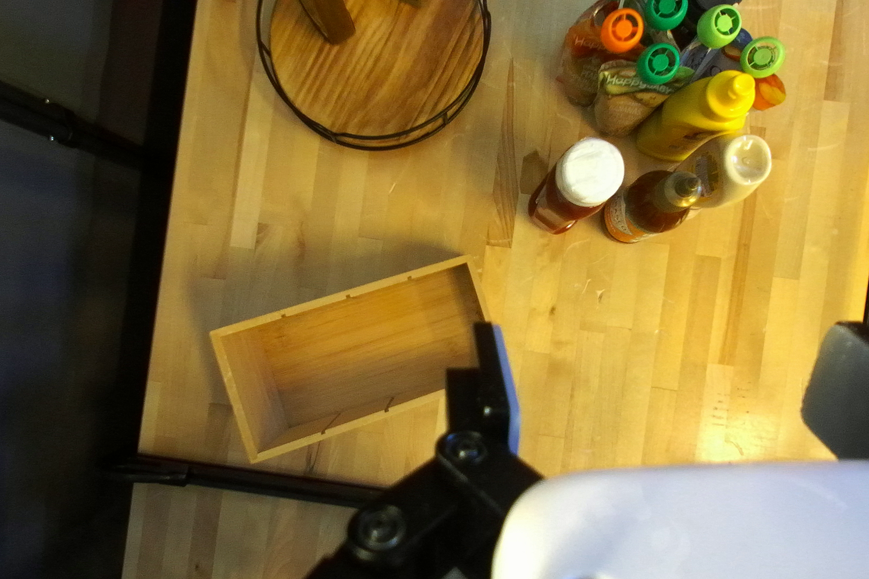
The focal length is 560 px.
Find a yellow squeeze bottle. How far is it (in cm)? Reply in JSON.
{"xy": [704, 111], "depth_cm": 48.7}
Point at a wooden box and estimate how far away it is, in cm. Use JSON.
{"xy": [335, 361], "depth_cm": 61.4}
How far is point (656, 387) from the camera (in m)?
0.610
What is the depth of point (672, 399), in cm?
60.9
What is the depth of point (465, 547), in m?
0.105
